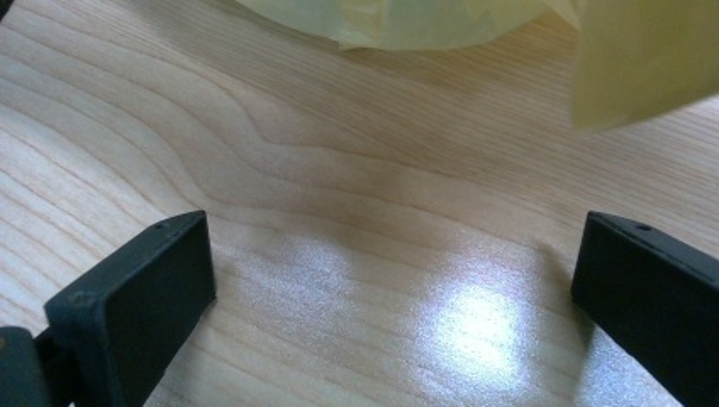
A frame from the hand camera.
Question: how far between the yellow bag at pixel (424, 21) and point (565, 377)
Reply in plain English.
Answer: Just about 12.2 centimeters.

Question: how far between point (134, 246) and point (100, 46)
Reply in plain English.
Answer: Just about 11.3 centimeters.

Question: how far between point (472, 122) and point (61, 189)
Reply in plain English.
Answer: Just about 13.3 centimeters.

